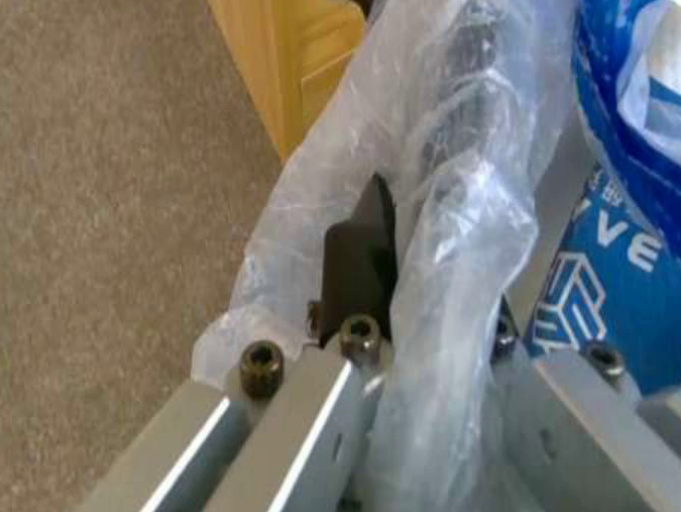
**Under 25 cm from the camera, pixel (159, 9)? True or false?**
false

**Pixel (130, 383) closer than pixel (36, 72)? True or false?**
true

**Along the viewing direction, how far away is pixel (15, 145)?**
41.4 cm

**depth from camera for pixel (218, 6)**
41.9 cm

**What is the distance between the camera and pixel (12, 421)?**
35.2 cm

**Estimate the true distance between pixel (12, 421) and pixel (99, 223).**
12.1 cm

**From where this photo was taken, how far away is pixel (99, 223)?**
39.6 cm

